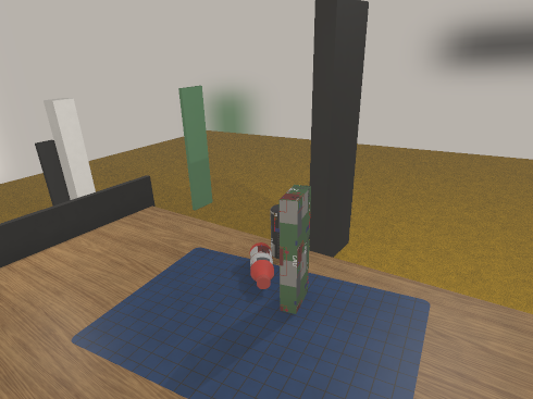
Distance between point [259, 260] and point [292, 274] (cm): 14.6
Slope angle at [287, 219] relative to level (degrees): 90
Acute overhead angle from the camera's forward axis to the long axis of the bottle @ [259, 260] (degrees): 3
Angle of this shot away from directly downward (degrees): 70
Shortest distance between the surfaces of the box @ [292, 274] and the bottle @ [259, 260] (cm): 3.9
